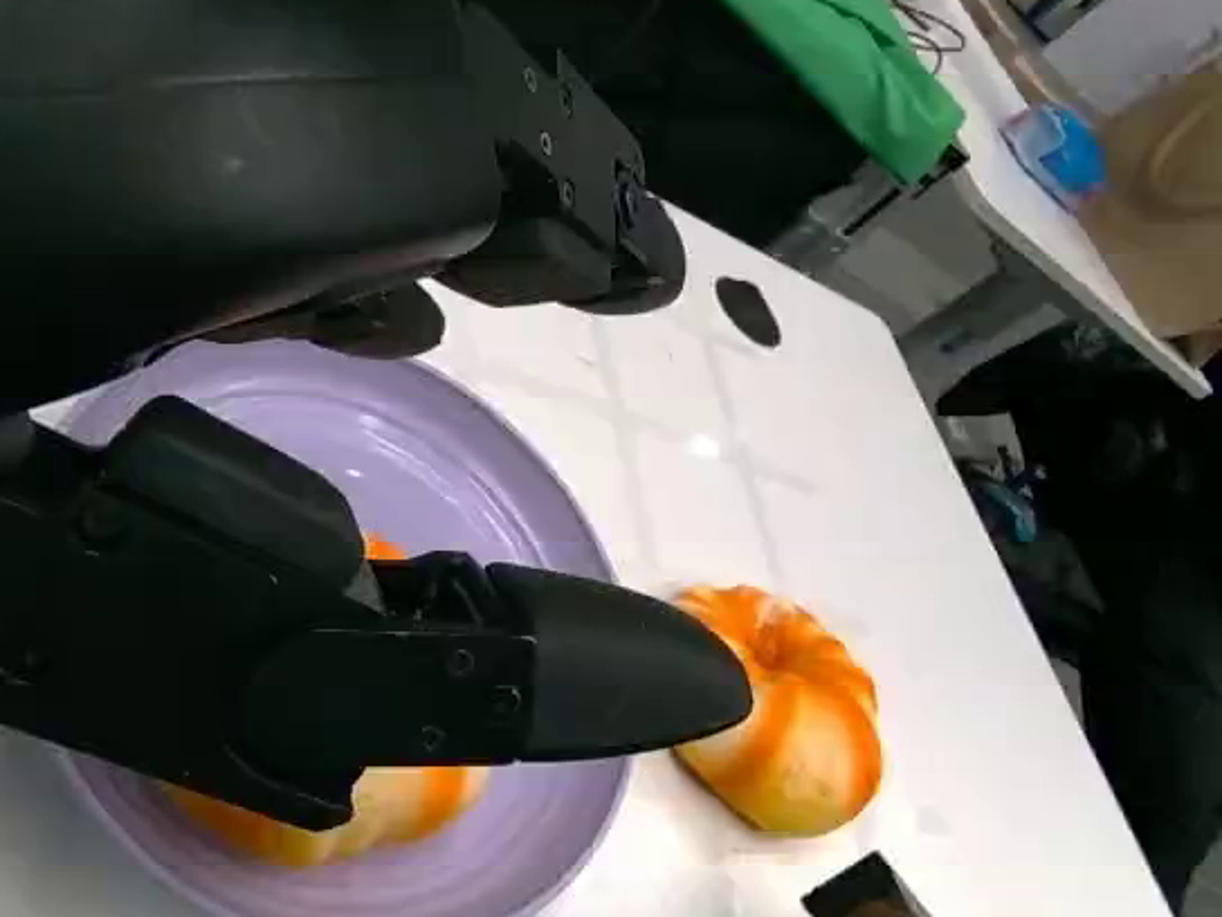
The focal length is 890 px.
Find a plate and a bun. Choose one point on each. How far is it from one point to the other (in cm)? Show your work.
Plate: pixel (461, 482), depth ~ 32.6 cm
Bun: pixel (785, 697), depth ~ 32.2 cm
Gap across the image ~ 14.2 cm
Depth gap = 32.6 - 32.2 = 0.4 cm
Total distance = sqrt(gap across the image**2 + depth gap**2) = sqrt(14.2**2 + 0.4**2) = 14.2 cm
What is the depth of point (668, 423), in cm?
45.0
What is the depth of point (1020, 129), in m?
1.07
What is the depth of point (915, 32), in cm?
107.9
